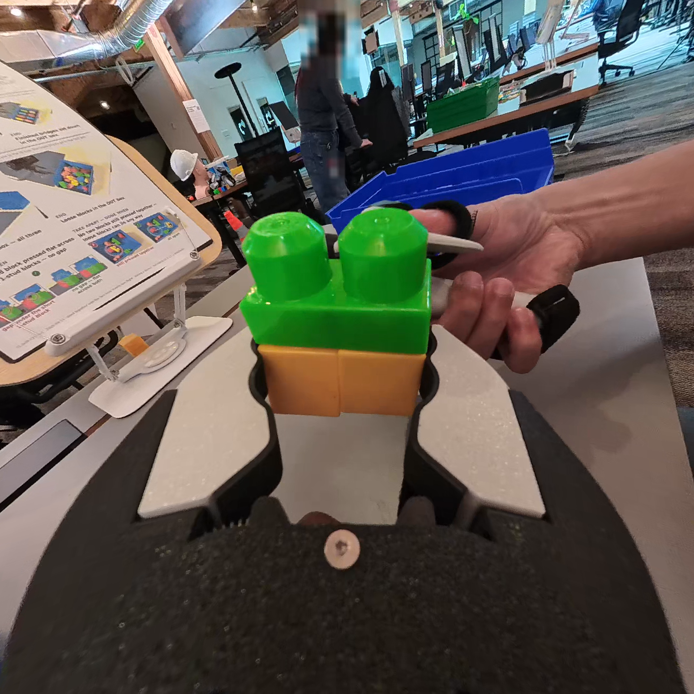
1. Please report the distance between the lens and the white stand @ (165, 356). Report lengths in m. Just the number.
0.485
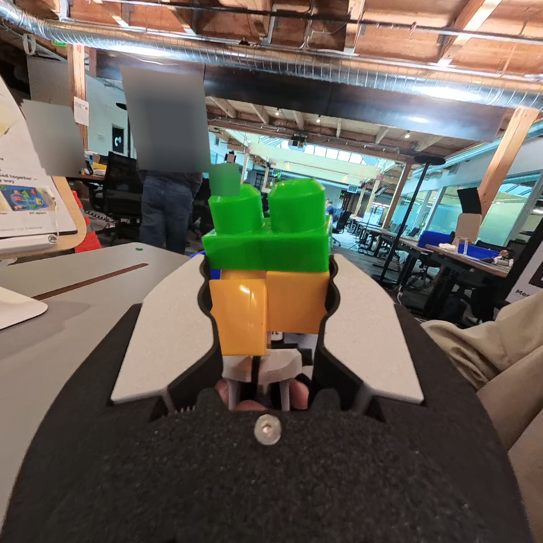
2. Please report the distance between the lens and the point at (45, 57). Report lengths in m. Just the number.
4.993
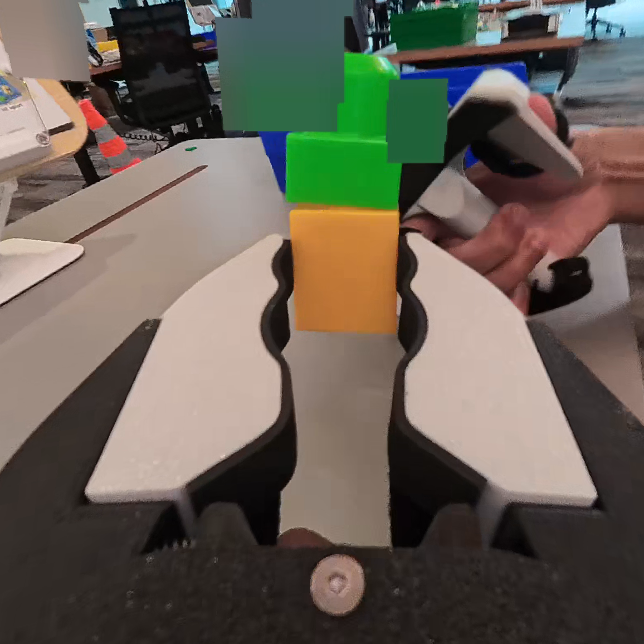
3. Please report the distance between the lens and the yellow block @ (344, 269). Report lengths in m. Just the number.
0.130
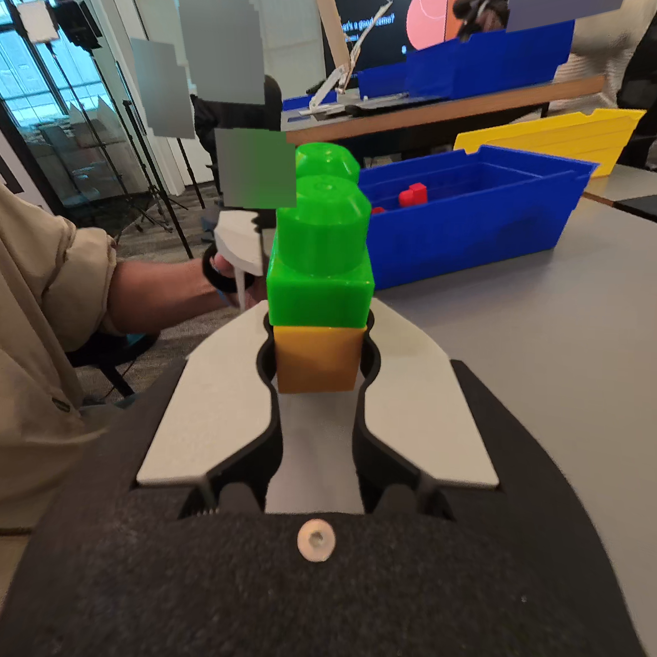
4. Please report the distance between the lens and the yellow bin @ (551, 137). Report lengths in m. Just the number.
0.549
